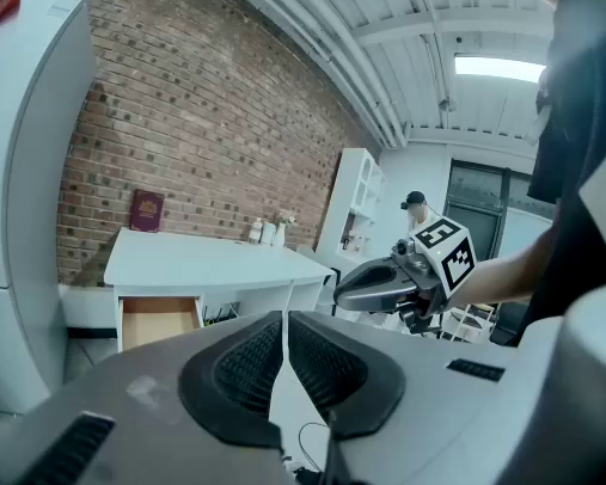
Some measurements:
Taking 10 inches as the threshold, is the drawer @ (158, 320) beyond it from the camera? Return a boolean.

true

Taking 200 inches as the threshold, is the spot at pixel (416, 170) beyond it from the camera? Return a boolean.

false

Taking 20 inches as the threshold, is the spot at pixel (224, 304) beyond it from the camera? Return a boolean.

true

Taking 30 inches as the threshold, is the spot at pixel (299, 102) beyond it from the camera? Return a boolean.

true

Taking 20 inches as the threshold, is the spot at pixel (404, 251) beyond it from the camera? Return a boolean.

false

